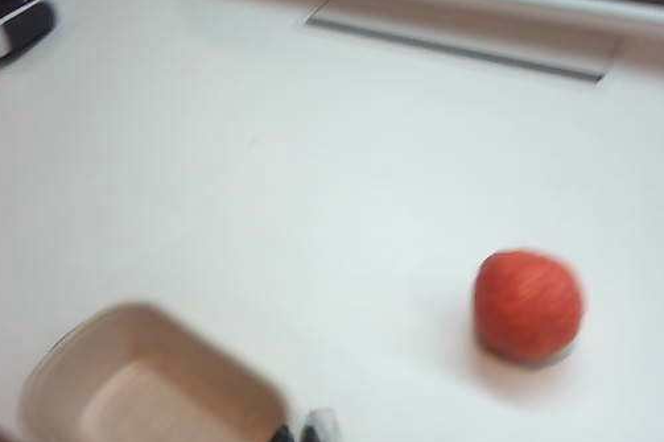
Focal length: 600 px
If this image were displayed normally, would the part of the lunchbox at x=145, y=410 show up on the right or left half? Left
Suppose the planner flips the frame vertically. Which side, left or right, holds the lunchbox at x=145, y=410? Left
